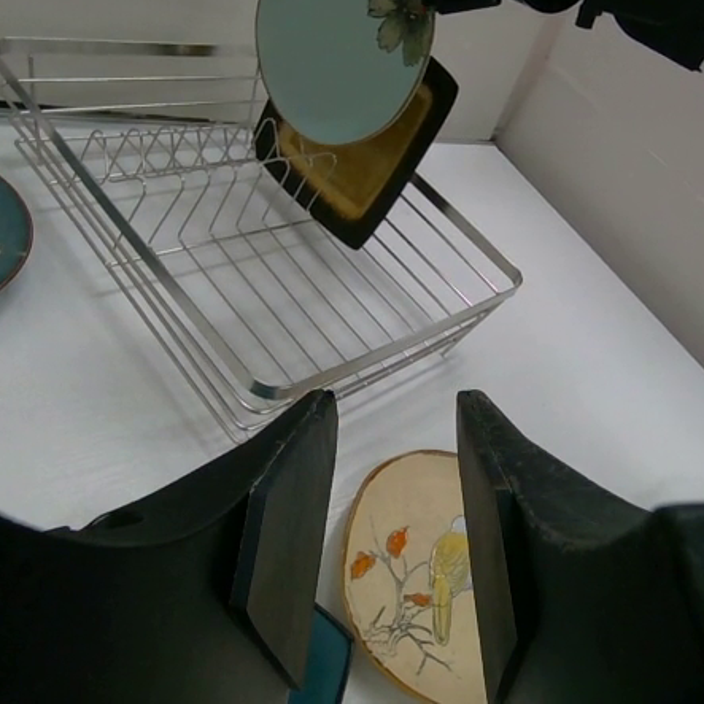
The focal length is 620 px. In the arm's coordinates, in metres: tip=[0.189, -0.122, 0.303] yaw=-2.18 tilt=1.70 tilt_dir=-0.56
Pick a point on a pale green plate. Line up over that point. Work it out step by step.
Pale green plate: at (342, 37)
Going straight down, the gripper lands: below the image
Error right in the image ≈ -0.028 m
Error up in the image ≈ 0.396 m
Image right, in the arm's axes = (cos(yaw), sin(yaw)) = (cos(-2.18), sin(-2.18)) = (-0.572, -0.820)
Image up, in the arm's axes = (-sin(yaw), cos(yaw)) = (0.820, -0.572)
Move = error right × image right + error up × image up = -0.028 × (-0.572, -0.820) + 0.396 × (0.820, -0.572) = (0.341, -0.204) m
Goal = tip + move = (0.189, -0.122) + (0.341, -0.204) = (0.530, -0.326) m
Distance to move = √(0.341² + (-0.204)²) = 0.397 m
Already lined up (within 0.02 m)? 0.397 ≥ 0.02, so no
